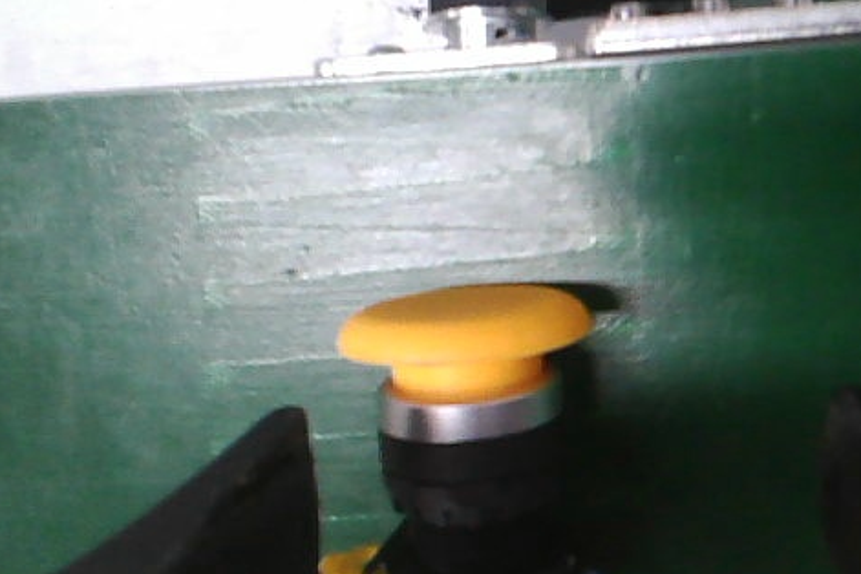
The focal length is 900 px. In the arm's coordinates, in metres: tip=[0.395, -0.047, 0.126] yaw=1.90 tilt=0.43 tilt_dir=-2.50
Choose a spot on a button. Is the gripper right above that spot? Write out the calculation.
Button: pixel (467, 435)
Going straight down, the gripper lands at: (616, 413)
Error right in the picture: about -0.021 m
Error up in the picture: about 0.001 m
Picture right, in the arm's axes = (cos(yaw), sin(yaw)) = (cos(1.90), sin(1.90)) = (-0.323, 0.946)
Picture up, in the arm's axes = (-sin(yaw), cos(yaw)) = (-0.946, -0.323)
Move = error right * picture right + error up * picture up = -0.021 * (-0.323, 0.946) + 0.001 * (-0.946, -0.323) = (0.006, -0.020) m
Goal = tip + move = (0.395, -0.047) + (0.006, -0.020) = (0.401, -0.067) m
Distance to move = sqrt(0.006^2 + (-0.020)^2) = 0.021 m
Lined up (within 0.02 m)? 0.021 >= 0.02, so no
